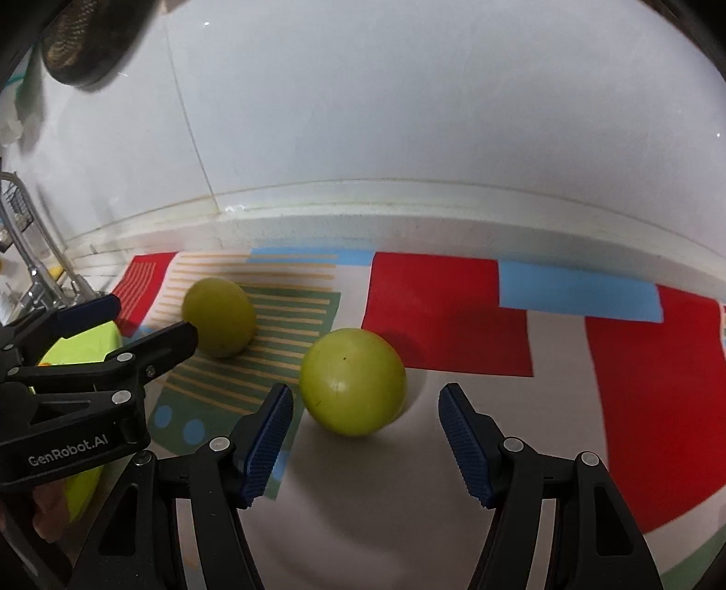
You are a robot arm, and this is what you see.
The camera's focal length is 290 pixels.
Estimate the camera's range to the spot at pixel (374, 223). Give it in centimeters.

19.4 cm

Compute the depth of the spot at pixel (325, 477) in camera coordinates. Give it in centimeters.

11.2 cm

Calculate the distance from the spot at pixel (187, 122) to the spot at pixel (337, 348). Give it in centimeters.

21.7 cm

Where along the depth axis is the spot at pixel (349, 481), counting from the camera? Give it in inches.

4.3 in

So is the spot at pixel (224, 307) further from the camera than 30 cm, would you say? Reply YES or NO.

NO

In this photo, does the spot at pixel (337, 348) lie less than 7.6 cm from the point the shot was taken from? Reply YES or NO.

NO

